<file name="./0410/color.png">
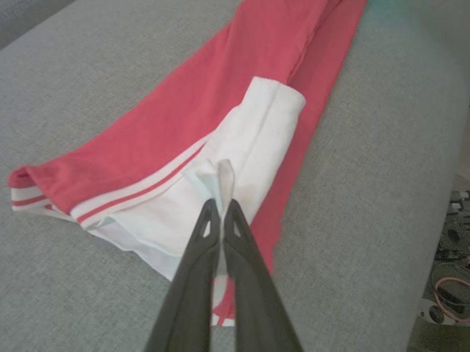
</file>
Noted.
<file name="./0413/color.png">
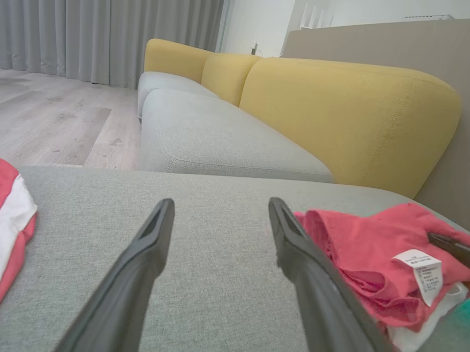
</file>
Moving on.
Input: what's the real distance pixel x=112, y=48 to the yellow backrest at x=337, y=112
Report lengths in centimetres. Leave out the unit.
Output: 323.9
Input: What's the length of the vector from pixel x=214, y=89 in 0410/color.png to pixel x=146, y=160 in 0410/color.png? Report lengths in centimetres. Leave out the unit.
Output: 8.1
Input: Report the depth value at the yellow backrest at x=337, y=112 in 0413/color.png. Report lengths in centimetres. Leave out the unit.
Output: 85.3
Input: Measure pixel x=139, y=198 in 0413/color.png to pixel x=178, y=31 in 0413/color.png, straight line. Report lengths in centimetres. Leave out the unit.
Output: 357.5
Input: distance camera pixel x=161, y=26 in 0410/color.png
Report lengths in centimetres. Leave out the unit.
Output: 24.6
